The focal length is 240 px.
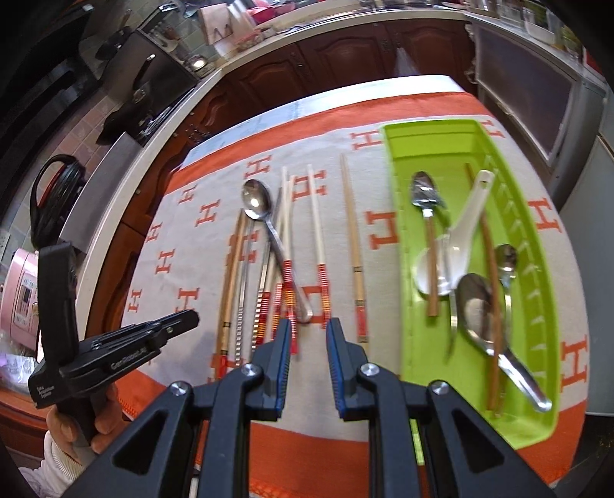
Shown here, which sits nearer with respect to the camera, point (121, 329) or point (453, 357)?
point (453, 357)

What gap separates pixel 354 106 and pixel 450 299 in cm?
33.9

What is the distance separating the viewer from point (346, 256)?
219 mm

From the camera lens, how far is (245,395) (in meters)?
0.067

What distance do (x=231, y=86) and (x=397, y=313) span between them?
1133 mm

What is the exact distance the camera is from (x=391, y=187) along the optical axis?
0.232 m

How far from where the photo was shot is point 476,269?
16.2cm

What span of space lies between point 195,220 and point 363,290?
29.9 centimetres

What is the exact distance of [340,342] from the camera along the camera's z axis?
0.099 meters

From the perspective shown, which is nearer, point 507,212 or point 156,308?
point 507,212

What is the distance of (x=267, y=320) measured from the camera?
0.731 feet

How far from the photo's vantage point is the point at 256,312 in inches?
9.01

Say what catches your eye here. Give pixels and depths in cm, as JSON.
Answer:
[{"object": "red-banded chopsticks", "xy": [321, 245], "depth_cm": 23.2}, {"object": "tray", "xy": [441, 138], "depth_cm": 20.5}, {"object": "long brown chopstick", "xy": [487, 245], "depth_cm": 15.5}, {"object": "white ceramic spoon", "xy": [457, 245], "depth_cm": 16.6}, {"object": "small wooden-handled spoon", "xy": [424, 195], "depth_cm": 19.4}, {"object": "large steel spoon", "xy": [480, 307], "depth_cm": 14.2}]

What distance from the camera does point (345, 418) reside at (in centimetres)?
6.8

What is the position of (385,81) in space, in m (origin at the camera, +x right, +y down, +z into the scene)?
(0.155, -0.371, 0.348)

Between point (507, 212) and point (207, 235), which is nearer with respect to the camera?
point (507, 212)

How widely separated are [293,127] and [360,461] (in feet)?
1.514

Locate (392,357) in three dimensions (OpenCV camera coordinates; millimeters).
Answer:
(66, 74, 166)
